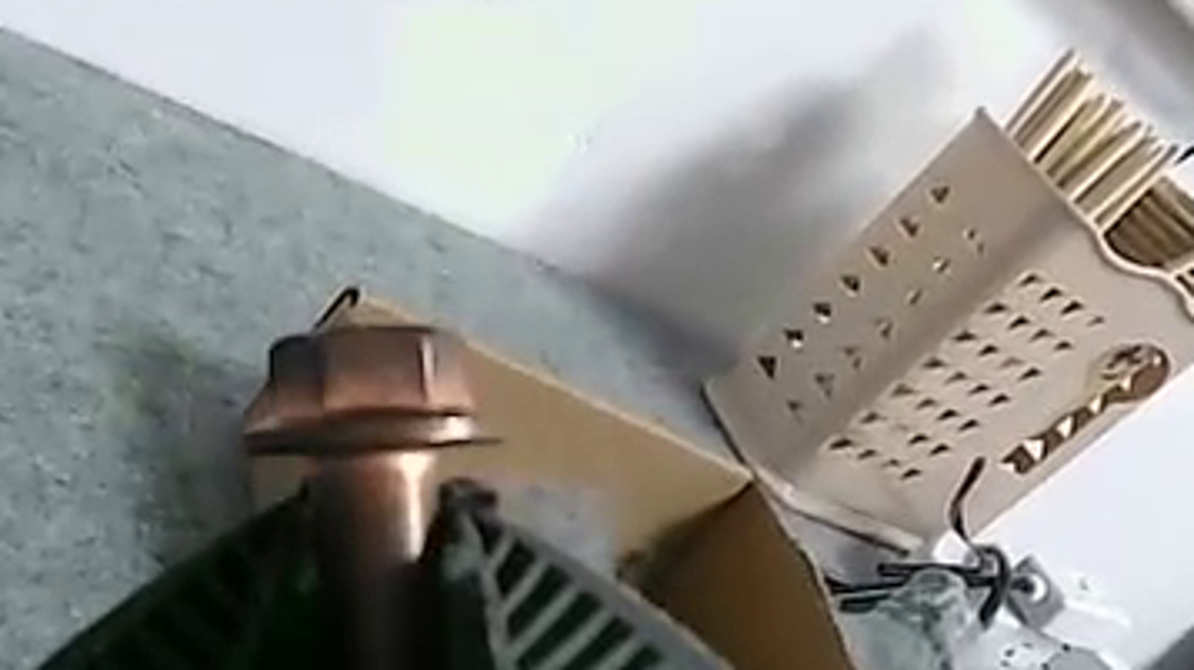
Which is farther out, the copper hex-head bolt at x=368, y=405 or the beige perforated holder at x=982, y=325?
(A) the copper hex-head bolt (B) the beige perforated holder
B
5 in: is the beige perforated holder at x=982, y=325 wider than that?
(A) Yes (B) No
A
